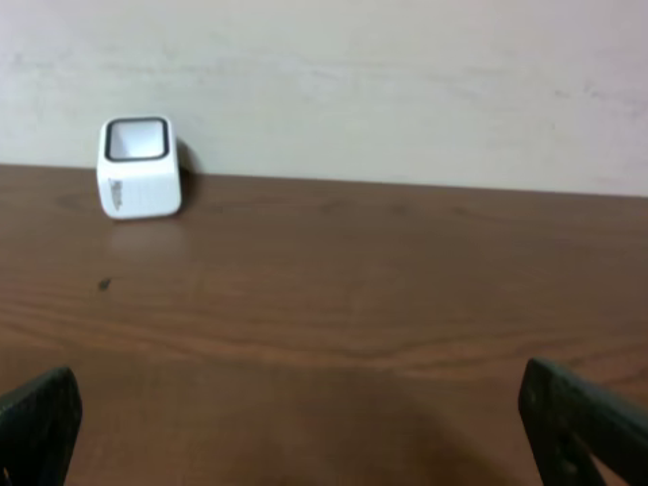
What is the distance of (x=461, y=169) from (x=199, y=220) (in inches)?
13.47

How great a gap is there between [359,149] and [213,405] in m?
0.389

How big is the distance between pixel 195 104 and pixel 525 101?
0.405 metres

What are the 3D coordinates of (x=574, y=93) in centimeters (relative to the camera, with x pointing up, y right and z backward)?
(17.6, 29.4, -53.4)

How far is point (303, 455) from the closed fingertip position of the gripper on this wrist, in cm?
18.7

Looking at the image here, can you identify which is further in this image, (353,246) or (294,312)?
(353,246)

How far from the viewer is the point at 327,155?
1.901 feet

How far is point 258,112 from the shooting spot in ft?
1.809

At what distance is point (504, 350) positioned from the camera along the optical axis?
345 mm

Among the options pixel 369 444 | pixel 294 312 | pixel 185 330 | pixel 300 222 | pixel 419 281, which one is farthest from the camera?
pixel 300 222

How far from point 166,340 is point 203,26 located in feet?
1.219

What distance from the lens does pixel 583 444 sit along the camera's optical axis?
0.080 m

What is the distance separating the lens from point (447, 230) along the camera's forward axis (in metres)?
0.502

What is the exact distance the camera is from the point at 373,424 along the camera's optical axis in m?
0.280

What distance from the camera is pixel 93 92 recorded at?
540 millimetres

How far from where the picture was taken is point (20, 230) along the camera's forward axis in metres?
0.449

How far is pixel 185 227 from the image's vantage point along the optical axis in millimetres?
471

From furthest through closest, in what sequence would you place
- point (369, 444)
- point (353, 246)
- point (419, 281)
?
point (353, 246)
point (419, 281)
point (369, 444)

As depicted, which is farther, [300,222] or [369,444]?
[300,222]

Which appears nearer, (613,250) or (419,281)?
(419,281)

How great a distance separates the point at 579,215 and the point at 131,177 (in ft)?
1.717

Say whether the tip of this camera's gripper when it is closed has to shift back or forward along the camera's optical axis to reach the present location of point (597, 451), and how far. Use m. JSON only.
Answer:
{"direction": "back", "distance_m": 0.019}

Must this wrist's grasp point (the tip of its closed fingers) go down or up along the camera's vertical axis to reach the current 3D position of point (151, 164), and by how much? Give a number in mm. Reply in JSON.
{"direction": "up", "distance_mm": 120}

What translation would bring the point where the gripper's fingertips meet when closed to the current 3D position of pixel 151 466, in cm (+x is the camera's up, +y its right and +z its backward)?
(-9.4, -9.1, -14.9)

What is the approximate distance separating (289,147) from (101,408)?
1.291ft

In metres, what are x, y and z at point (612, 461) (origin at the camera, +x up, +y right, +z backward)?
(-0.035, 0.046, -0.073)

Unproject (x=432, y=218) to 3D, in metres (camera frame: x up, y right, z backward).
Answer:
(0.029, 0.126, -0.522)
